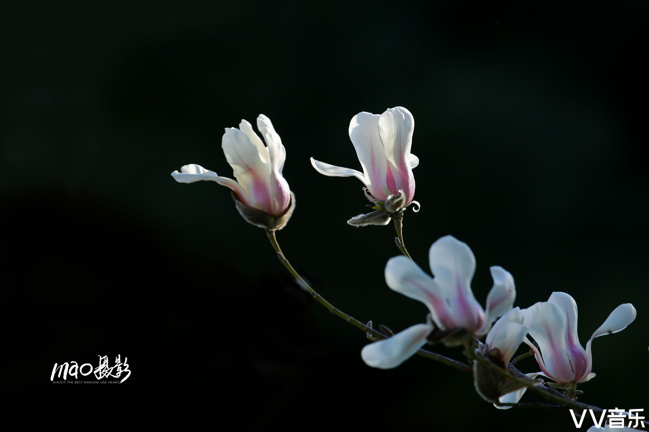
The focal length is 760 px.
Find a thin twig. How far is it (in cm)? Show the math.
Location: (354, 320)
Endpoints: (266, 232), (470, 372)
Size in pixels = sqrt((470 - 266)^2 + (372 - 232)^2) = 247 px
True size ≈ 15.0 cm
Depth = focal length * true size / size in pixels = 760 * 15.0 / 247 = 46.2 cm
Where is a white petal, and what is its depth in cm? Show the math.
Location: (275, 165)
Endpoints: (265, 115), (283, 210)
Size in pixels = sqrt((283 - 265)^2 + (210 - 115)^2) = 97 px
True size ≈ 6.5 cm
Depth = focal length * true size / size in pixels = 760 * 6.5 / 97 = 50.9 cm
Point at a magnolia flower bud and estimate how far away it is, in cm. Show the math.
Location: (252, 174)
Endpoints: (226, 128), (284, 225)
Size in pixels = sqrt((284 - 226)^2 + (225 - 128)^2) = 113 px
True size ≈ 7.5 cm
Depth = focal length * true size / size in pixels = 760 * 7.5 / 113 = 50.4 cm
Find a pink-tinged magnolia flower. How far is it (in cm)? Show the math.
Location: (440, 299)
Endpoints: (361, 355), (501, 267)
Size in pixels = sqrt((501 - 361)^2 + (355 - 267)^2) = 165 px
True size ≈ 8.4 cm
Depth = focal length * true size / size in pixels = 760 * 8.4 / 165 = 38.7 cm
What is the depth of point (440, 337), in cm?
38.5
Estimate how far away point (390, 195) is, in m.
0.536
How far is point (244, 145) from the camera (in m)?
0.494
